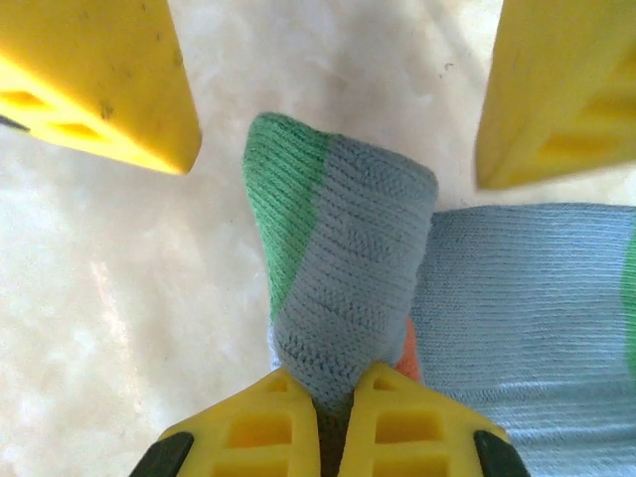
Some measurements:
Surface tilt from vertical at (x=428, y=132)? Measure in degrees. 90 degrees
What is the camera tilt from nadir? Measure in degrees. 16 degrees
